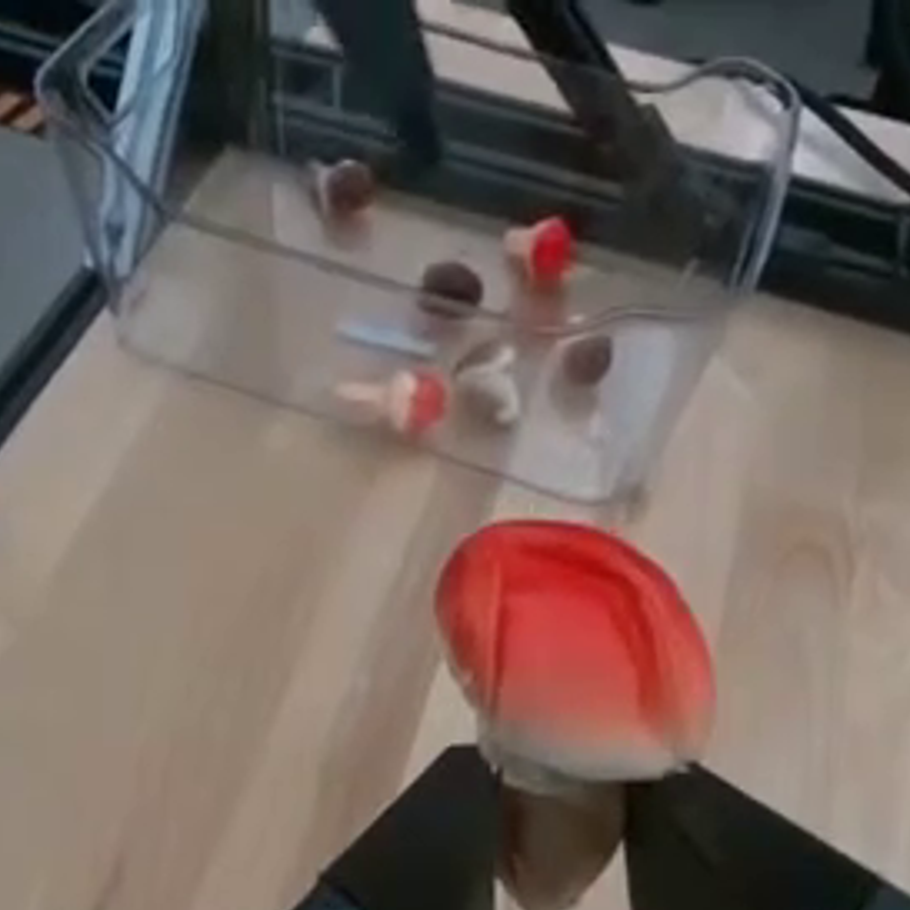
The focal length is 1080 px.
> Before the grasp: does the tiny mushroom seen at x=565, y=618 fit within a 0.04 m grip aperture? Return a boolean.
true
